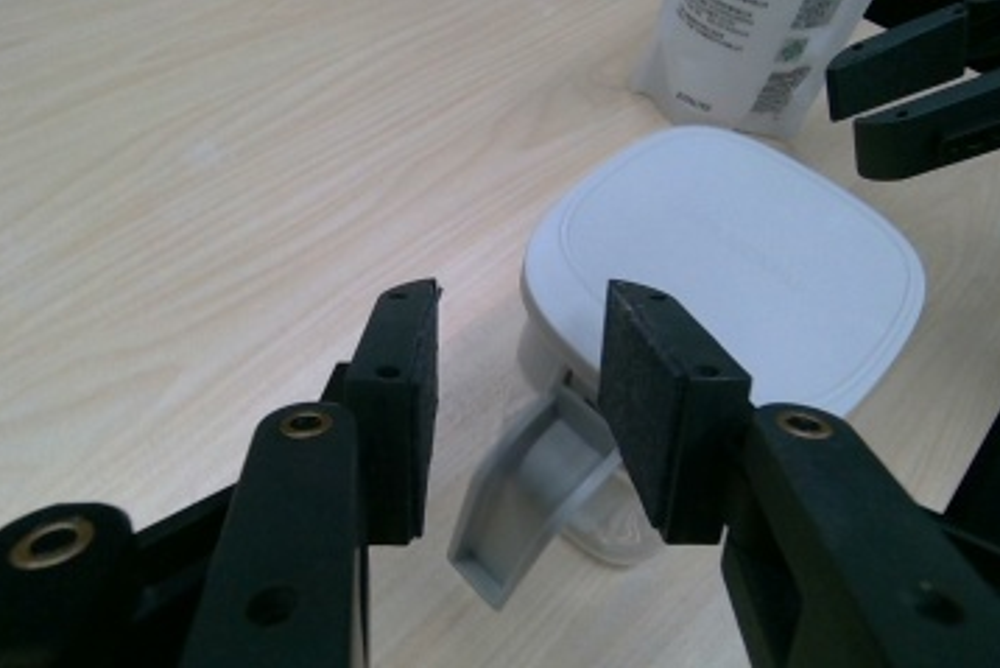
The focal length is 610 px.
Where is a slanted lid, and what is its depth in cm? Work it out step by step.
Position in the image: (702, 216)
Opposite edges: (532, 242), (924, 288)
Span in the image = √((924 - 532)² + (288 - 242)²) = 395 px
Real span ≈ 8.9 cm
Depth = focal length · real span / span in the image = 610 · 8.9 / 395 = 13.7 cm
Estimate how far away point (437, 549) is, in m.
0.205
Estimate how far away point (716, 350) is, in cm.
8.4
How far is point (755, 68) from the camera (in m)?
0.300
